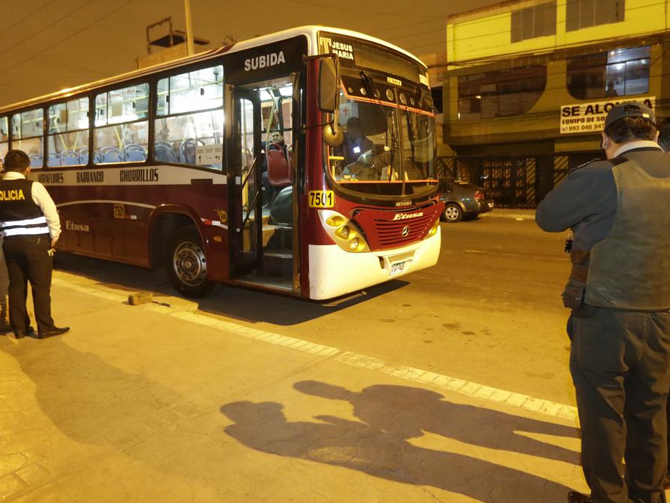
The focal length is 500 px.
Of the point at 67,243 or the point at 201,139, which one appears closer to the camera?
the point at 201,139

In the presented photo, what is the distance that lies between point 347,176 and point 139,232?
156 inches

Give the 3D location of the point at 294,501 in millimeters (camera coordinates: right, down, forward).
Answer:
(-220, 1376, 2765)

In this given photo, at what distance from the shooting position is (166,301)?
7.17 metres

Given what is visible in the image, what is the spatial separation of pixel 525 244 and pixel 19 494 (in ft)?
36.3

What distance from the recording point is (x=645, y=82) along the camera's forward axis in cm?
2185

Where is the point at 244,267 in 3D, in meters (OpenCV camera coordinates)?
(-1.18, 0.21, 6.46)

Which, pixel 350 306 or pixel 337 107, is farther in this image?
pixel 350 306

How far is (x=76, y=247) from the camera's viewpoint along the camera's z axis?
935 centimetres

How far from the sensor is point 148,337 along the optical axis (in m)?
5.51

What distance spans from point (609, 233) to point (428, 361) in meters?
2.73

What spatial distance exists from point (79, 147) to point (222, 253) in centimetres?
439

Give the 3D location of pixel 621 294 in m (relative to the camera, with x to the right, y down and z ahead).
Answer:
(1.33, 0.20, 2.28)

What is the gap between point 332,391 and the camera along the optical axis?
13.5 feet

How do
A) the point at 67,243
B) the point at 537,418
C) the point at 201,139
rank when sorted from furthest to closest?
1. the point at 67,243
2. the point at 201,139
3. the point at 537,418

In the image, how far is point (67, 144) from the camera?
919 centimetres

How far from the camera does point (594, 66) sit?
2281cm

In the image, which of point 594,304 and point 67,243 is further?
point 67,243

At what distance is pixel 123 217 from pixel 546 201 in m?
7.15

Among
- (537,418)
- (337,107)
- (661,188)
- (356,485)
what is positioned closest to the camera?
(661,188)

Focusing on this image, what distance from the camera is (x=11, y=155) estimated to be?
521 centimetres

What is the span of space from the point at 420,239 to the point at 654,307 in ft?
14.0

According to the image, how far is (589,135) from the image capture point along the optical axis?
76.6 ft
